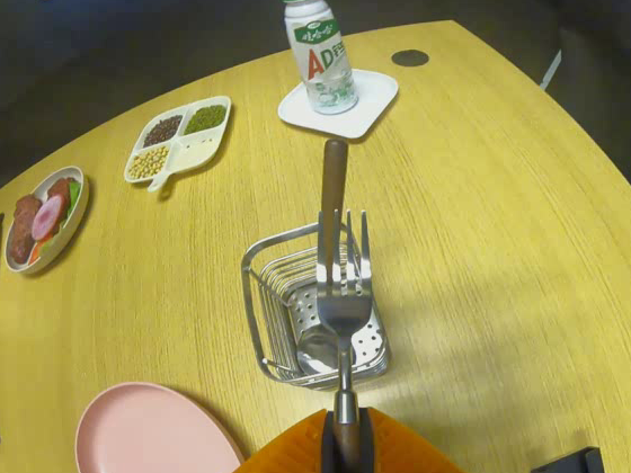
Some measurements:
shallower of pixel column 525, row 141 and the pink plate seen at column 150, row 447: the pink plate seen at column 150, row 447
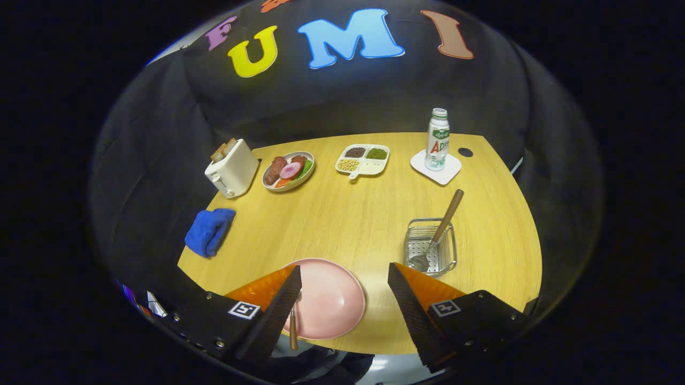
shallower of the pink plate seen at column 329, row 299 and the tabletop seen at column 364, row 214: the pink plate
